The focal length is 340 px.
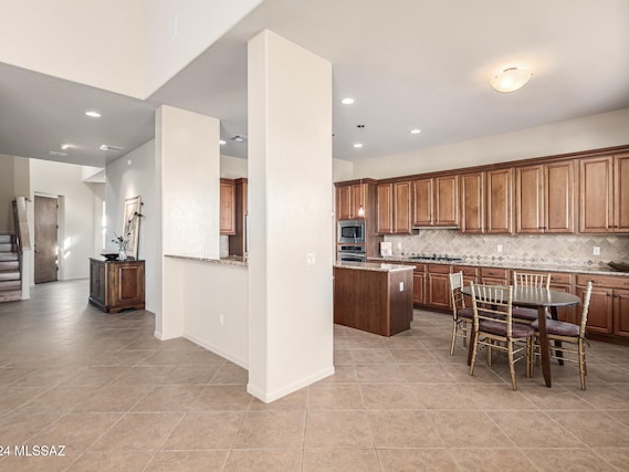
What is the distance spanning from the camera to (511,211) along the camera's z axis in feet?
17.1

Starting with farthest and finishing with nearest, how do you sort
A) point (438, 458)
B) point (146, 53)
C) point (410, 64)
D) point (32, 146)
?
point (32, 146)
point (146, 53)
point (410, 64)
point (438, 458)

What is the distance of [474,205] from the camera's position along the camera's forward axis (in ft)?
18.4

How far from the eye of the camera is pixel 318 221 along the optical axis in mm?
3154

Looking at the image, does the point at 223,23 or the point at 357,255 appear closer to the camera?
the point at 223,23

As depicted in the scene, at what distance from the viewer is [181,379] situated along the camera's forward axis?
3186 millimetres

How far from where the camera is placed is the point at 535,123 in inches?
198

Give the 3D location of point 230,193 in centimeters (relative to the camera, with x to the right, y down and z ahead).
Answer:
(-167, -84, 679)

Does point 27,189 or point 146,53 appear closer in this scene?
point 146,53

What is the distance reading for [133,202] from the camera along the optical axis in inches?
250

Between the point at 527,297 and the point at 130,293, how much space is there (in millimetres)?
5933

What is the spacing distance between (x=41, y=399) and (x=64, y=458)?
101 cm

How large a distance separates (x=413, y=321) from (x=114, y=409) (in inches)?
157

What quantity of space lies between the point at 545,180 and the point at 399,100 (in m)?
2.57

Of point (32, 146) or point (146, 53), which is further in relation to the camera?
point (32, 146)

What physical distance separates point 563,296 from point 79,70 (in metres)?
5.53

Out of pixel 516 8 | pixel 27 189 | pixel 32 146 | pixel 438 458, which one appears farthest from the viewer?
pixel 27 189

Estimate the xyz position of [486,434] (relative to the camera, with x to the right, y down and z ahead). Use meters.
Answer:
(1.17, 1.35, 2.25)

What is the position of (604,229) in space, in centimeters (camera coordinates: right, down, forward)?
(381, -9, 434)

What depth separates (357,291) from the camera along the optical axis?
15.6 ft

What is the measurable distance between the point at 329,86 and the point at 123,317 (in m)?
4.81

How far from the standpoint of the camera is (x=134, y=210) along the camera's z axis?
6.26 meters

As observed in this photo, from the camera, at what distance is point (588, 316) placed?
4170 mm
